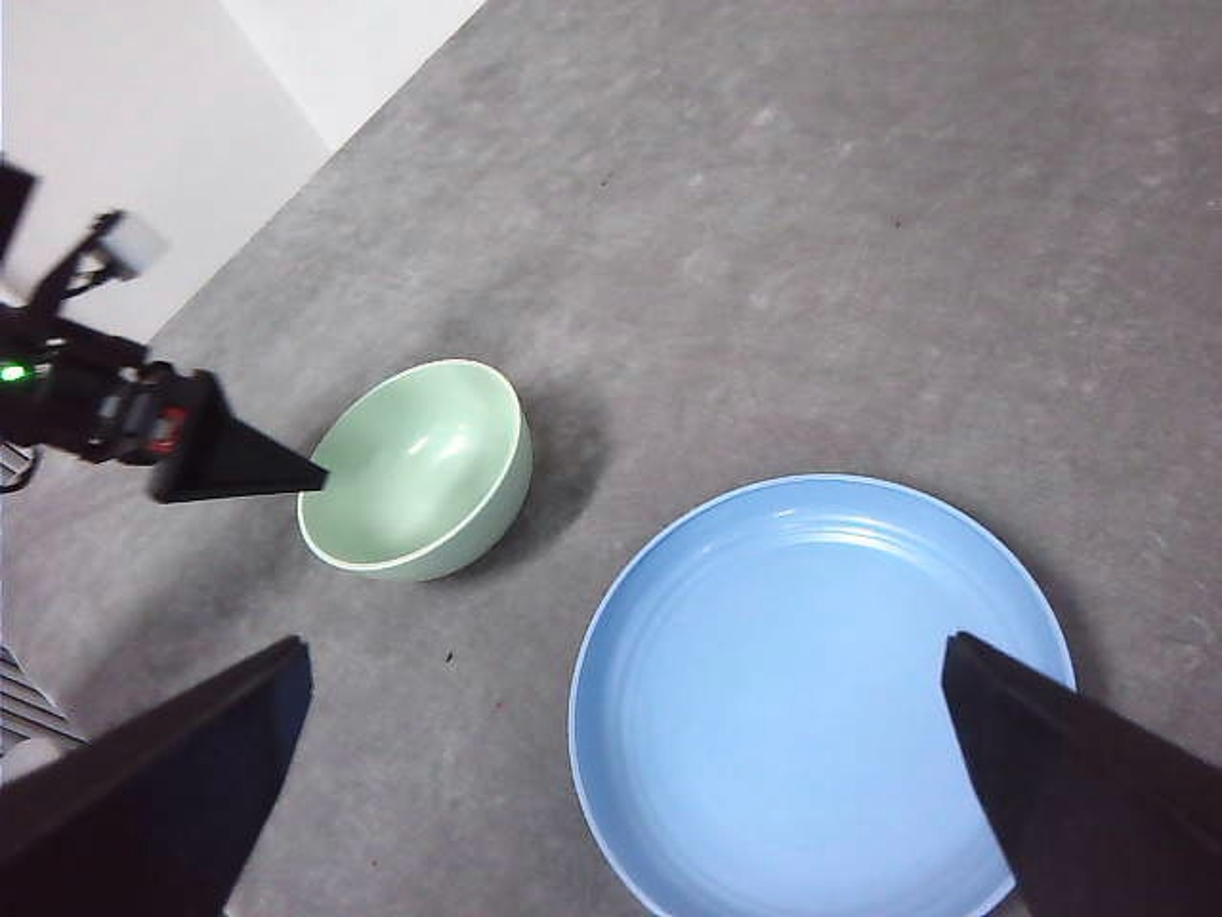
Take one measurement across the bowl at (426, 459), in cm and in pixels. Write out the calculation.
Physical span ≈ 13.1 cm
Edge pixels: (333, 564), (511, 385)
Span in the image = sqrt((511 - 333)^2 + (564 - 385)^2) = 252 px
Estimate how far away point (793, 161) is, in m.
0.573
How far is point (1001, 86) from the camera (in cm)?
54.2
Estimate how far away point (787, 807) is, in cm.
33.9
